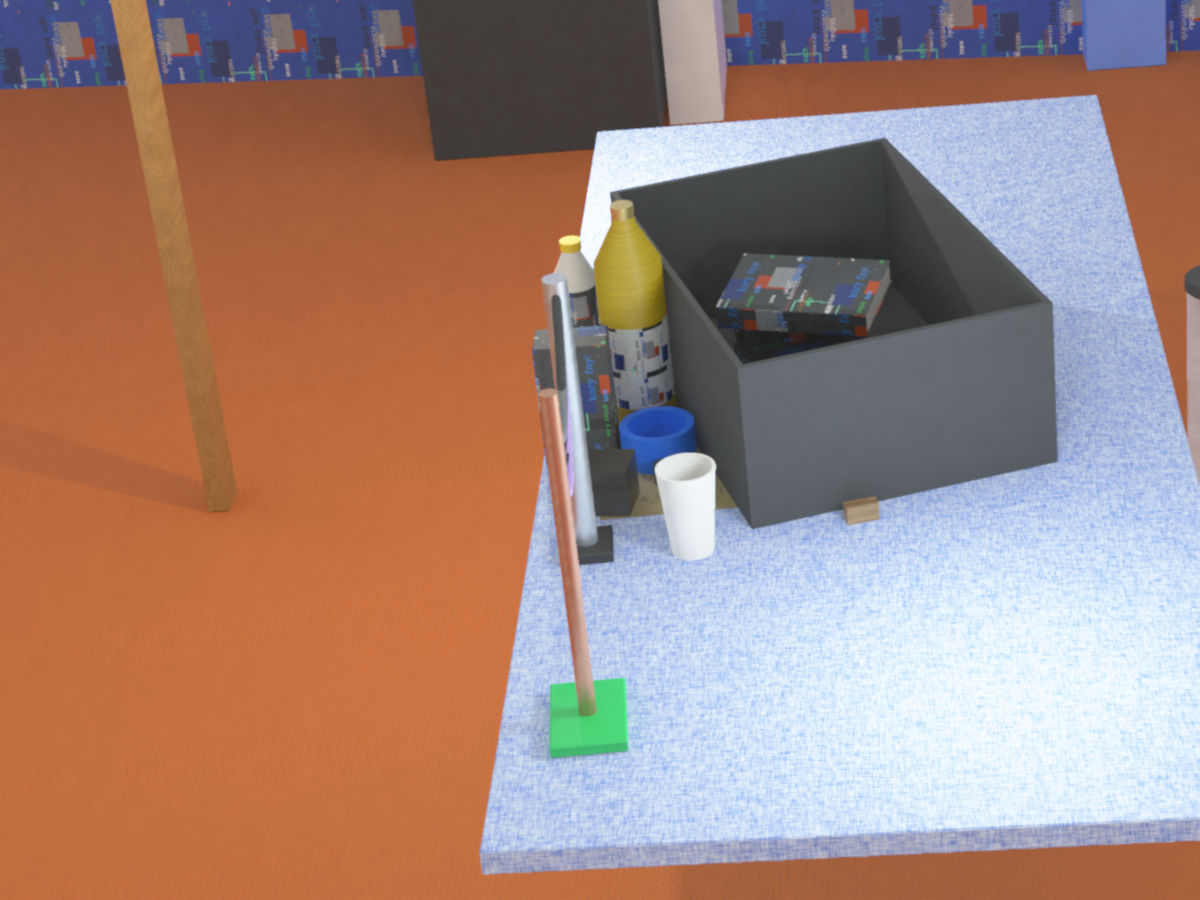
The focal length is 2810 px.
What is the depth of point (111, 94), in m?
7.067
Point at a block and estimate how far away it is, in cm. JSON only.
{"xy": [861, 510], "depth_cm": 341.5}
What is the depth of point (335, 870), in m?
4.049
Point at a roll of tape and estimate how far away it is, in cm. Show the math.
Pixel: (657, 435)
Opposite edges: (631, 448), (693, 418)
Apparent span = √((693 − 631)² + (448 − 418)²) = 69 px
Real span ≈ 9.3 cm
Distance = focal length × real span / apparent span = 2810 × 9.3 / 69 = 378.7 cm
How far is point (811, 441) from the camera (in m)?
3.403
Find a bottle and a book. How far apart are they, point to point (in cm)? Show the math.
Bottle: pixel (634, 314), depth ≈ 359.9 cm
Book: pixel (804, 294), depth ≈ 370.2 cm
Difference in the image plane ≈ 22.7 cm
Depth difference = 370.2 − 359.9 = 10.3 cm
Total distance = √(difference in the image plane² + depth difference²) = √(22.7² + 10.3²) = 24.9 cm
